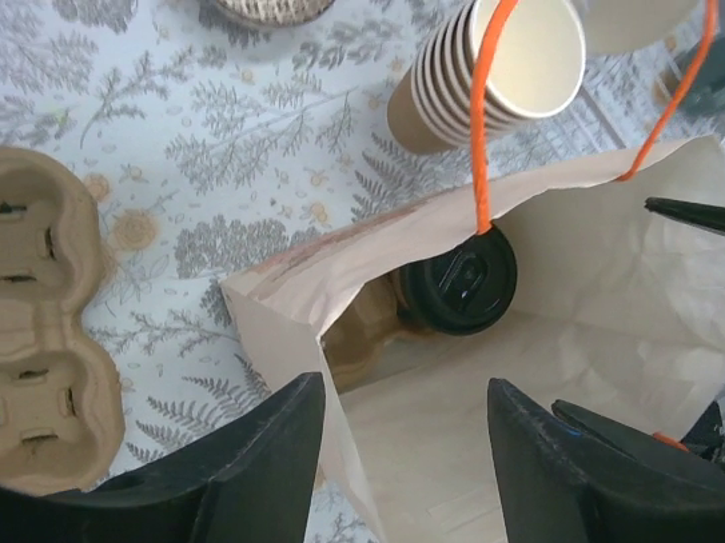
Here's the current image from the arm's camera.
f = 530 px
How far away does the paper bag located at (622, 323) sit from the point where this was shot?
A. 31.7 cm B. 8.9 cm C. 16.8 cm

A

lateral offset of the paper bag located at (622, 323) from the gripper fingers?
A. right 13.1 cm B. left 13.1 cm

A

